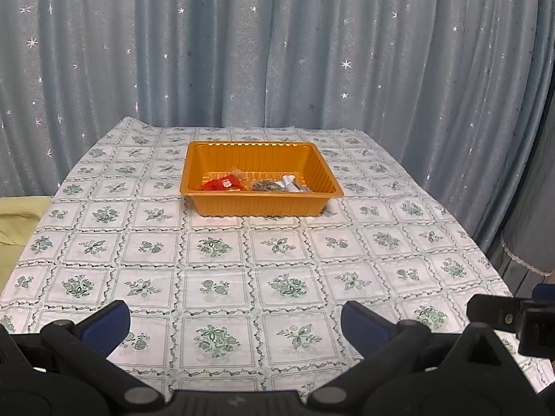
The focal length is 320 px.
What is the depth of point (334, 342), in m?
0.367
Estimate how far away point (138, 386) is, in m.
0.063
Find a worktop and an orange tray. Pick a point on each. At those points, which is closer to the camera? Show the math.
Worktop: at (227, 263), depth ≈ 48.0 cm
Orange tray: at (262, 207), depth ≈ 55.2 cm
Comparison: 48.0 < 55.2
Closer: worktop
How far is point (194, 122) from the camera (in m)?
0.999
